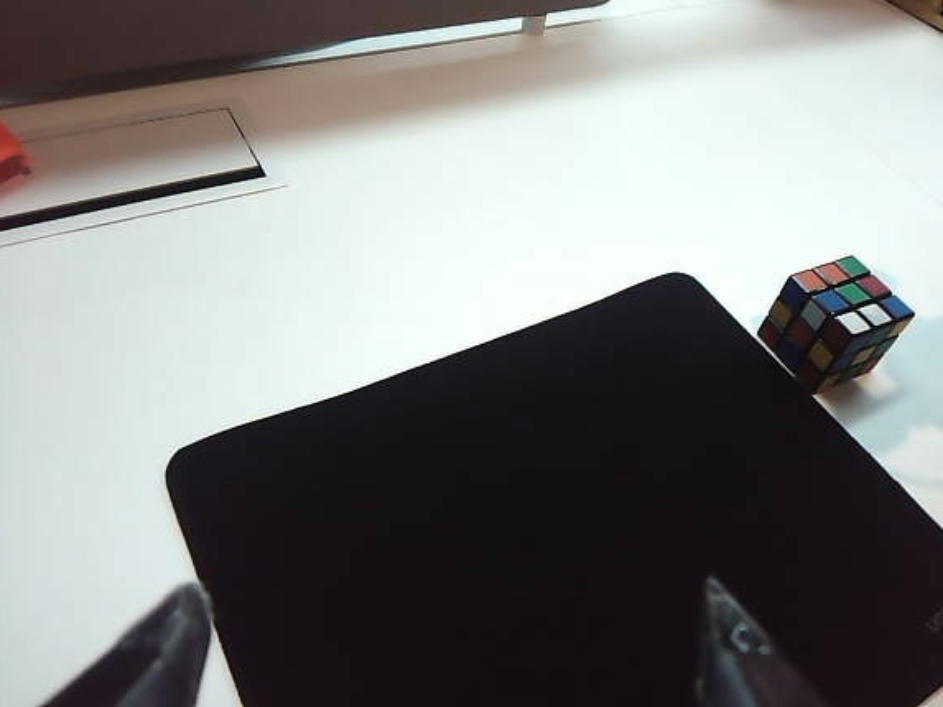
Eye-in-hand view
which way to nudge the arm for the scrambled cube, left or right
The scrambled cube? right.
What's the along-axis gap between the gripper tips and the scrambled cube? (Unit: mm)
Estimated 331 mm.
